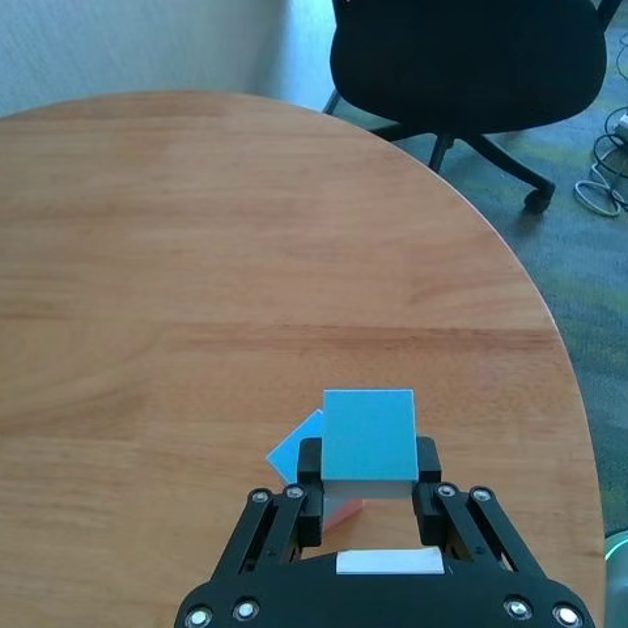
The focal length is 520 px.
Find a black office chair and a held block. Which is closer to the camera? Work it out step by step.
Black office chair: pixel (471, 54), depth ≈ 97.6 cm
Held block: pixel (369, 437), depth ≈ 16.5 cm
Comparison: 16.5 < 97.6
Closer: held block
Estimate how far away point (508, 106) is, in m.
0.972
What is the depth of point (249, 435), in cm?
27.6
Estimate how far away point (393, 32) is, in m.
1.028
